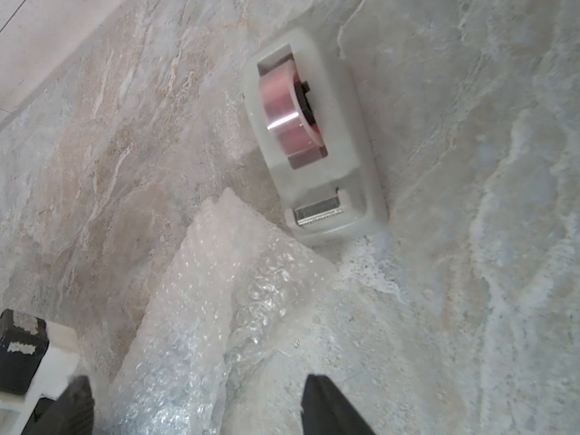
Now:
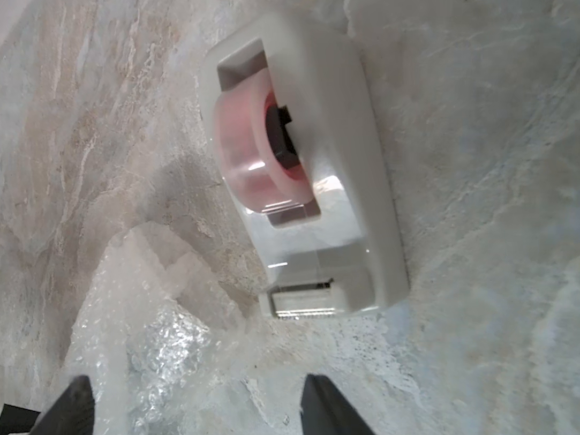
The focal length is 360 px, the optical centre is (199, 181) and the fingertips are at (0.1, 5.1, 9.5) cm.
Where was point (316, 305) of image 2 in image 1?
[327, 210]
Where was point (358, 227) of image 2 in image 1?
[354, 161]
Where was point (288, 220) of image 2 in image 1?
[305, 164]
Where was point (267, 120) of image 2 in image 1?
[295, 89]
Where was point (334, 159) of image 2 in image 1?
[338, 116]
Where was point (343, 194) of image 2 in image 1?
[343, 140]
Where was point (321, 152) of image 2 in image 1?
[329, 113]
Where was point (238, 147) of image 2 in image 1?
[274, 107]
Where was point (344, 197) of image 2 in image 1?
[344, 141]
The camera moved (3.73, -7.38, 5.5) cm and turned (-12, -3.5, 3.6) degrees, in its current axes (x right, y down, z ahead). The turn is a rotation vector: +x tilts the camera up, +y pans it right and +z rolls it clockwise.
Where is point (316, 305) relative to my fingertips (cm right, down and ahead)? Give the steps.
In image 1: (327, 210)
Lens distortion: small
Without the rotation = (327, 210) rotated by (12, 3.5, -3.6) degrees = (353, 125)
Shift in y = 125 − 305 = -180 px
Pixels from centre = 125 − 181 = -56 px
Depth = (focal length × move down − pixels from centre × move ahead) / shift = (360 × (-7.38) − (-56) × 5.5) / (-180) = (-2656.8 − (-308)) / (-180) = -2348.8 / (-180) = 13.0 cm
Right of the camera ≈ 4.3 cm
Down from the camera ≈ 4.2 cm
Offset = (right, down, depth) − fingertips = (4.3, 4.2, 13.0) − (0.1, 5.1, 9.5) = (4.2, -0.9, 3.5) cm
Between the fingers? no
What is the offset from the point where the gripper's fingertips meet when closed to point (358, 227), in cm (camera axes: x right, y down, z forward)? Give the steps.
In image 1: (354, 161)
Lens distortion: small
Without the rotation = (354, 161) rotated by (12, 3.5, -3.6) degrees = (383, 70)
Shift in y = 70 − 227 = -157 px
Pixels from centre = 70 − 181 = -111 px
Depth = (focal length × move down − pixels from centre × move ahead) / shift = (360 × (-7.38) − (-111) × 5.5) / (-157) = (-2656.8 − (-610.5)) / (-157) = -2046.3 / (-157) = 13.0 cm
Right of the camera = (x − centre x) × depth / focal length = (358 − 199) × 13.0 / 360 = 5.7 cm
Down from the camera = (y − centre y) × depth / focal length = (227 − 181) × 13.0 / 360 = 1.7 cm
Offset = (right, down, depth) − fingertips = (5.7, 1.7, 13.0) − (0.1, 5.1, 9.5) = (5.6, -3.4, 3.5) cm
Between the fingers? no
